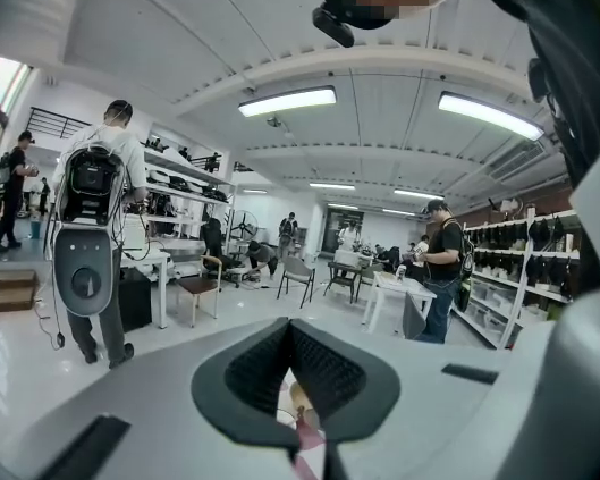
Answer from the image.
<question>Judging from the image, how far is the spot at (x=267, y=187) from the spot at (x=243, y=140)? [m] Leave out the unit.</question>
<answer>2.17</answer>
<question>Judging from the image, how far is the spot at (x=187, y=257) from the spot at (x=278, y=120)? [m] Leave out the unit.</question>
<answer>3.22</answer>
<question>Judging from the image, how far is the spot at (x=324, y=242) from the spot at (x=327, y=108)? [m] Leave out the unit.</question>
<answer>3.84</answer>
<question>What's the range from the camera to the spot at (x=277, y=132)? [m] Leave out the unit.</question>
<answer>2.78</answer>
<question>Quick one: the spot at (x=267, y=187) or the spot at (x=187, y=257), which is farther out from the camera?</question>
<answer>spot at (x=267, y=187)</answer>
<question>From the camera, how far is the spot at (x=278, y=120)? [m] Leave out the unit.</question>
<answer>1.97</answer>
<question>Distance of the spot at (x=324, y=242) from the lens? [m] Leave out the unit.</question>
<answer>5.32</answer>
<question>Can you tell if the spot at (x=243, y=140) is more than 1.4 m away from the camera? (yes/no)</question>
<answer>yes</answer>
